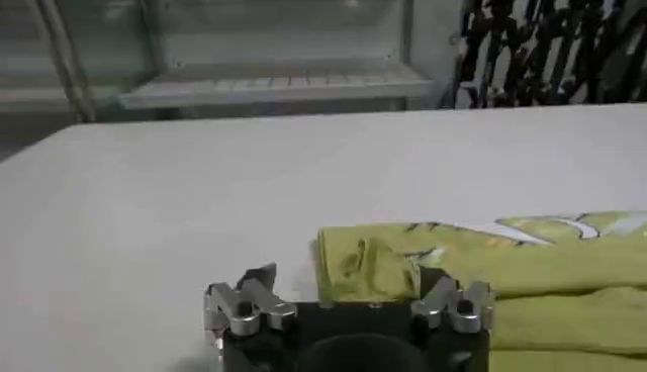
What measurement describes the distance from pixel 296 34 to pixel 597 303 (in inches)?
48.04

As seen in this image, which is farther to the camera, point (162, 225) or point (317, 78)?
point (317, 78)

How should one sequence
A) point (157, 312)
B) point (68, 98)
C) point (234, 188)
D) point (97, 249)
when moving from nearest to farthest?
point (157, 312) → point (97, 249) → point (234, 188) → point (68, 98)

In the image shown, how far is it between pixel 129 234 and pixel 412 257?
0.771ft

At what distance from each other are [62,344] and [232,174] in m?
0.217

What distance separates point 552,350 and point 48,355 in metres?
0.283

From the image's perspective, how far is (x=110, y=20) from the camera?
99.0 centimetres

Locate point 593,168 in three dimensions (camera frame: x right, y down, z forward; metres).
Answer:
(0.302, -0.025, 0.370)

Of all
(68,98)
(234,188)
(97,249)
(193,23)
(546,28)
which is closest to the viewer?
(97,249)

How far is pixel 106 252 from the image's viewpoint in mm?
264

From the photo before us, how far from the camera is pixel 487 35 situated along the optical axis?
1052 mm

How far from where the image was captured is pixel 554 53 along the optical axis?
1082 millimetres

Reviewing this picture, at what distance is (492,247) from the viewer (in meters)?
0.246

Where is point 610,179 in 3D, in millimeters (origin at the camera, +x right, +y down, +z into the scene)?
(299, -11, 347)

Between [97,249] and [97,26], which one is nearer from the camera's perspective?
[97,249]

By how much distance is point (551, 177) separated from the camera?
13.94 inches

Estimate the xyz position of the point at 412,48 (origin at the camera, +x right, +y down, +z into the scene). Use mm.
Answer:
(318, -511, 1194)

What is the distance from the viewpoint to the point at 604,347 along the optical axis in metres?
0.180

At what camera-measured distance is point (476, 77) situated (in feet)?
3.596

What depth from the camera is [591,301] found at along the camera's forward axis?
0.204 meters

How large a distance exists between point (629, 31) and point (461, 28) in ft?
2.680

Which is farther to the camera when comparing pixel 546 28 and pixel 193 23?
pixel 193 23

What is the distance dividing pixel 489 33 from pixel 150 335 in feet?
3.913
